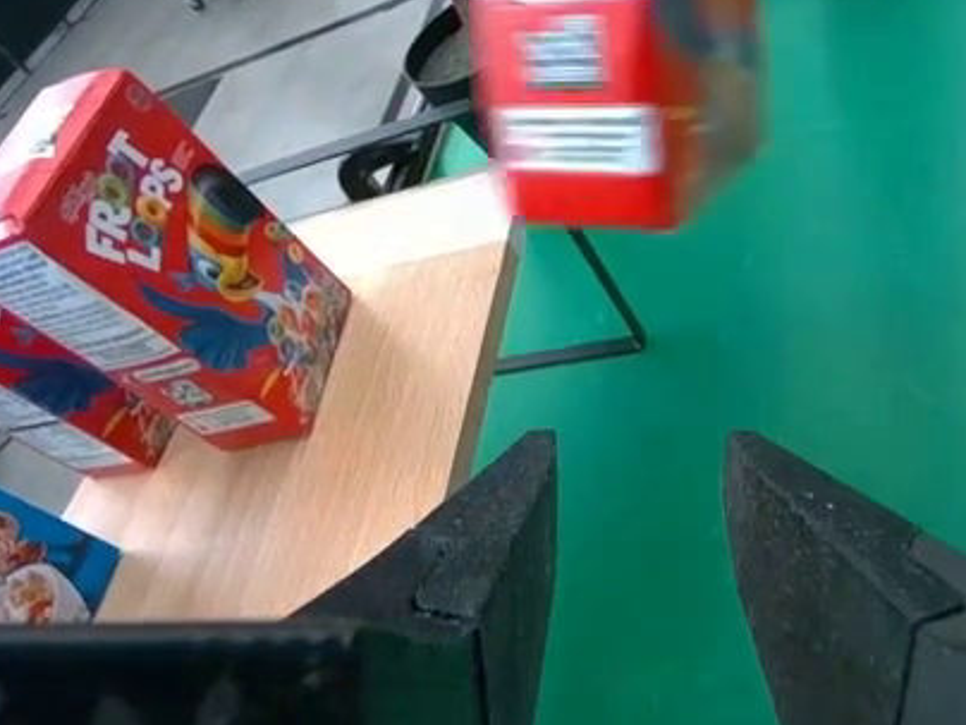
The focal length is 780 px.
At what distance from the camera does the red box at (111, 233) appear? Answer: 9.1 inches
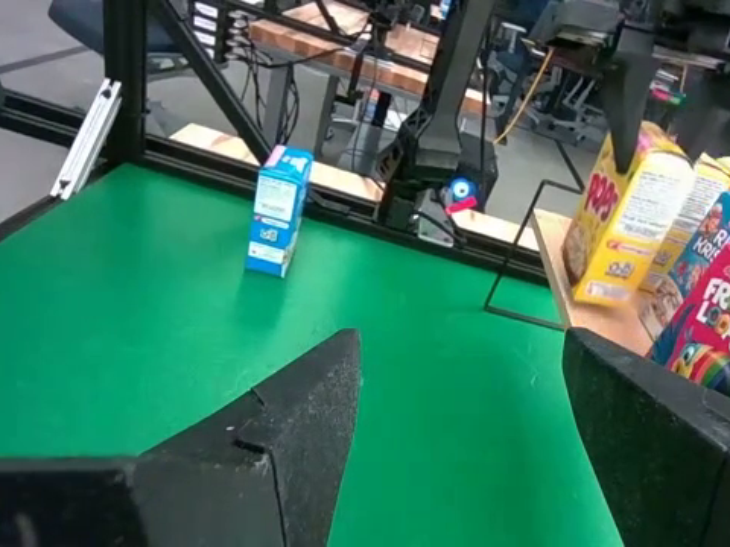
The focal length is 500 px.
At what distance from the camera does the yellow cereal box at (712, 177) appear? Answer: 15.5 inches
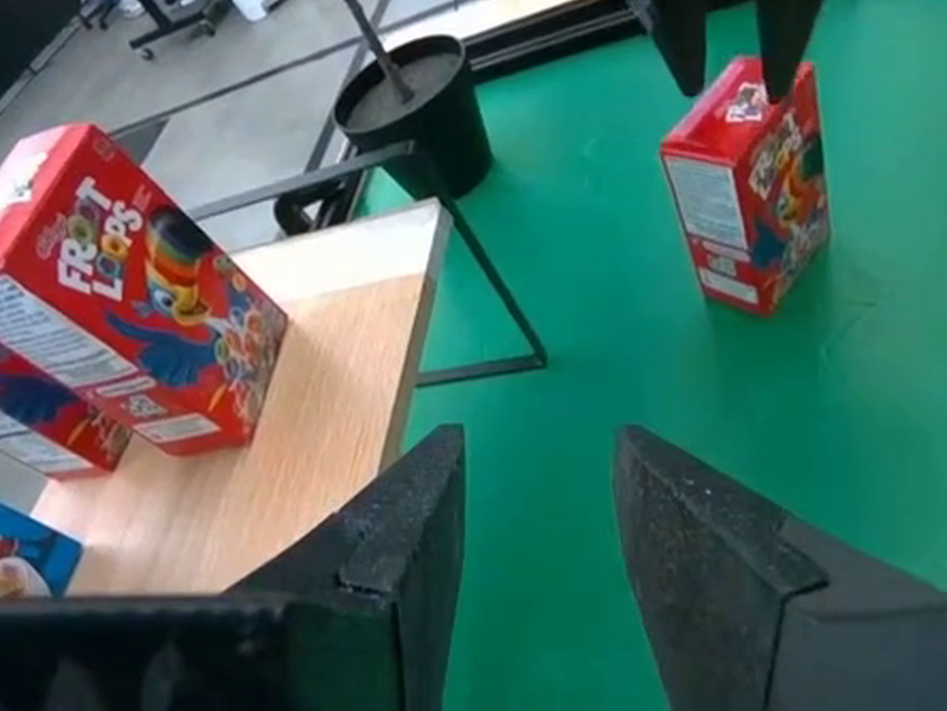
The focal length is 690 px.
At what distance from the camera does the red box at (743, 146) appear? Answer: 12.3 inches
